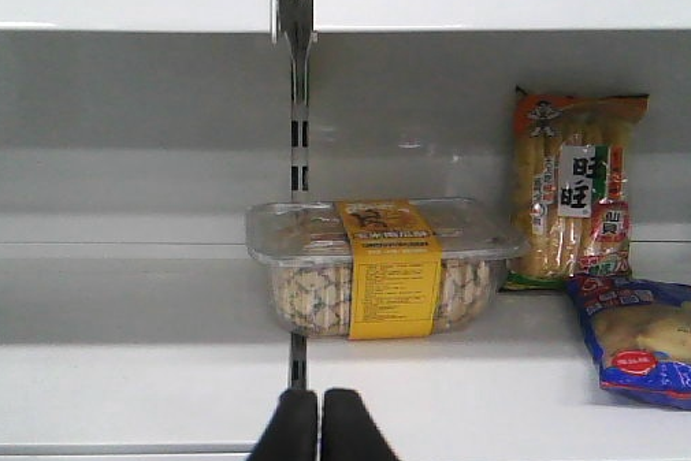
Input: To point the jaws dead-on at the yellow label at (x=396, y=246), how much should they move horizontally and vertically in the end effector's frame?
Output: 2.6in to the right; 4.4in down
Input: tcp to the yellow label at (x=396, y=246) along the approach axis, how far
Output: 16.6in
